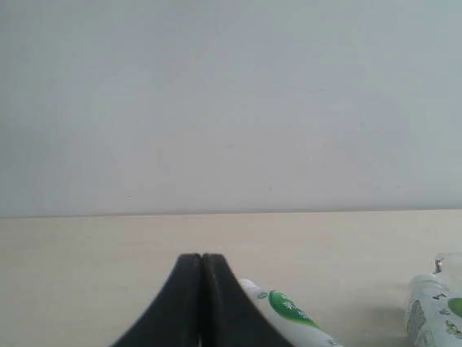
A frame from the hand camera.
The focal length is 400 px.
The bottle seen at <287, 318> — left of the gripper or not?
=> no
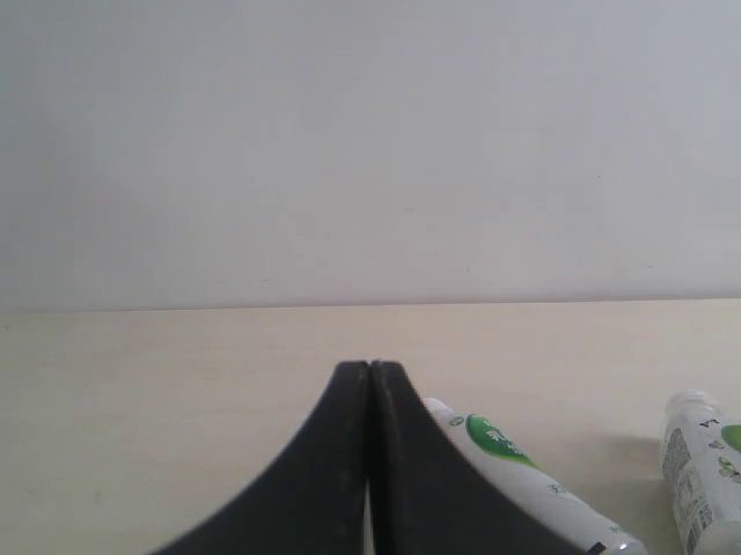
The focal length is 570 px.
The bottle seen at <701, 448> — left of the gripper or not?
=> no
